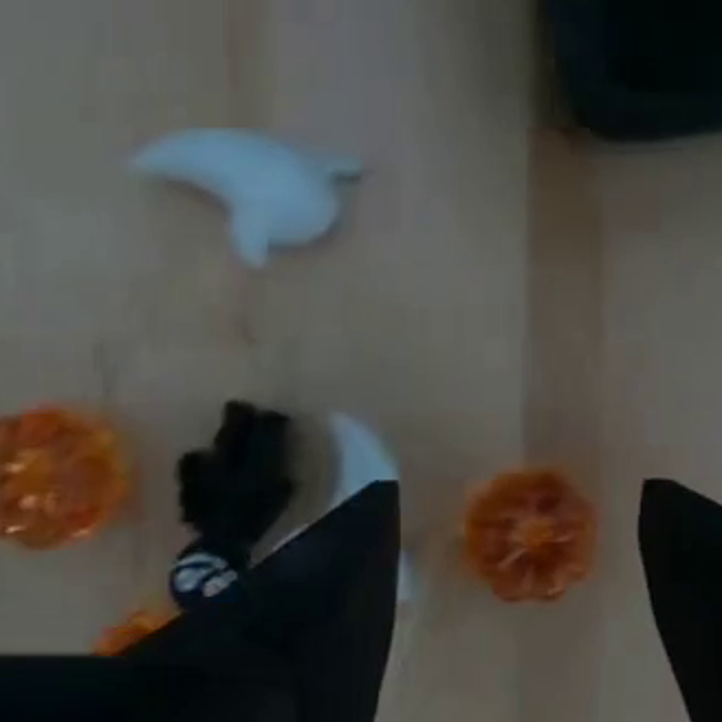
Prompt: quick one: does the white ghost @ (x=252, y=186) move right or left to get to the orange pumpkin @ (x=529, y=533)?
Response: right

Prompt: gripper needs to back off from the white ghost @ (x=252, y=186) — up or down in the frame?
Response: down

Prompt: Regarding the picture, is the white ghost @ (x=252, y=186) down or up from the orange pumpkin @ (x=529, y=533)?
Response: up

